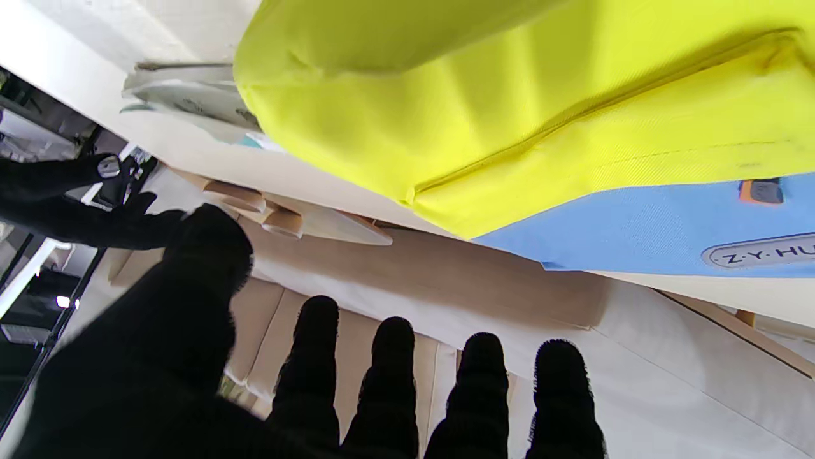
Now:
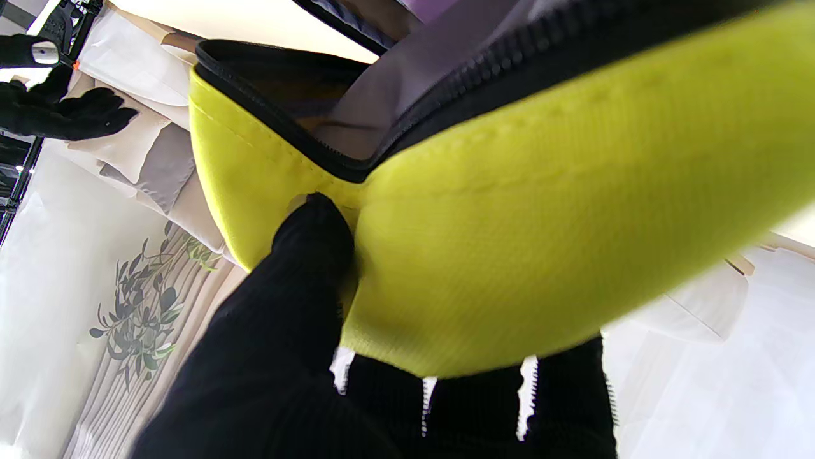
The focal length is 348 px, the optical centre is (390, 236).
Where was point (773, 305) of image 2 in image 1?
out of view
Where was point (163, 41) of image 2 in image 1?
[205, 188]
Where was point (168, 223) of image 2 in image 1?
hidden
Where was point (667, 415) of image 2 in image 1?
out of view
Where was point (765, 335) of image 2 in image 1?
out of view
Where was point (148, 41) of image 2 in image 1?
[192, 189]
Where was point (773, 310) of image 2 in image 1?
out of view
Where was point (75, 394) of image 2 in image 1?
out of view
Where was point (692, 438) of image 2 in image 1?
out of view
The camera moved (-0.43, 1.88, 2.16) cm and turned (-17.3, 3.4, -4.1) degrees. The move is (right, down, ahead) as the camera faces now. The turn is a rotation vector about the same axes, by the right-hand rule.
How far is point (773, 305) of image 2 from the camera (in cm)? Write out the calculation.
Same point in image 1: out of view, so can't triangulate
Depth by eye ≈ 47.6 cm
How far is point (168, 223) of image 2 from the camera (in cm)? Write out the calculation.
Same point in image 1: hidden, so can't triangulate
Depth by eye ≈ 78.9 cm
